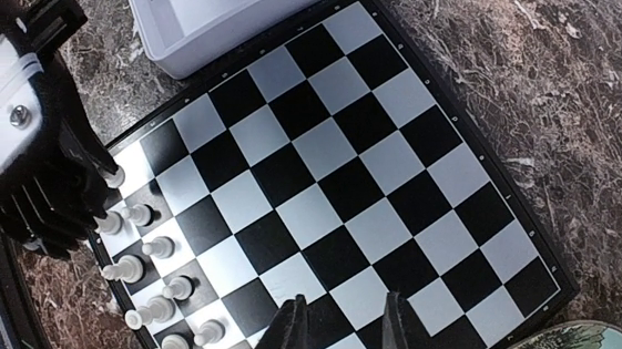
When the board at x=322, y=172 and the white pawn at x=129, y=270 are compared by distance to the fingertips, the closer is the board.
